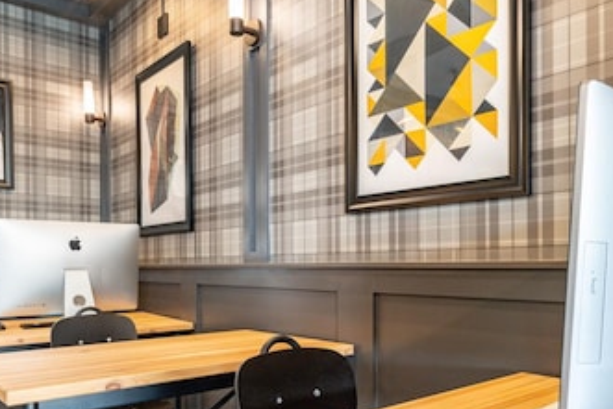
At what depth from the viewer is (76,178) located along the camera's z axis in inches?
163

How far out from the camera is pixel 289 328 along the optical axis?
2.35 meters

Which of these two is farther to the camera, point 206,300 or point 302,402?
point 206,300

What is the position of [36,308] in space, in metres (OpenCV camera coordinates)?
(-1.22, 0.48, 2.51)

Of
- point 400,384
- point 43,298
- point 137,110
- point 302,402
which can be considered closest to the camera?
point 302,402

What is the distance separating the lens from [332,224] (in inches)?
87.6

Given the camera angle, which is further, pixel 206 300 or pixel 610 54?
pixel 206 300

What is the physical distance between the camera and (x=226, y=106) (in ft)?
9.46

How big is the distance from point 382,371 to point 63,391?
3.47 ft

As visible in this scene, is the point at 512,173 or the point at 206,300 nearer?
the point at 512,173

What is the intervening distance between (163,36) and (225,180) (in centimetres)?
116

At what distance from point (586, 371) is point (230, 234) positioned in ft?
7.67

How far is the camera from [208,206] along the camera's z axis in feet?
9.86

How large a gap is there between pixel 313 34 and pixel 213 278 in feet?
4.21

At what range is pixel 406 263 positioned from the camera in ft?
6.08

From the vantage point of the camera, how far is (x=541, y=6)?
1.59 meters

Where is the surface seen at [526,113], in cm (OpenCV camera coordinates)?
(63, -25, 159)

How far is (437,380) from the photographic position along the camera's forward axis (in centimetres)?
174

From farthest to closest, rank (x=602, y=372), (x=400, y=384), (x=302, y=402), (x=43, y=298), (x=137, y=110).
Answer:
1. (x=137, y=110)
2. (x=43, y=298)
3. (x=400, y=384)
4. (x=302, y=402)
5. (x=602, y=372)

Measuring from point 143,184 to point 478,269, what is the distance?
2585mm

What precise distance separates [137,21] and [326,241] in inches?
95.3

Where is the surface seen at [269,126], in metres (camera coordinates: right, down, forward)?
(-0.16, -0.34, 2.59)

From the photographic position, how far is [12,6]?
3.95m
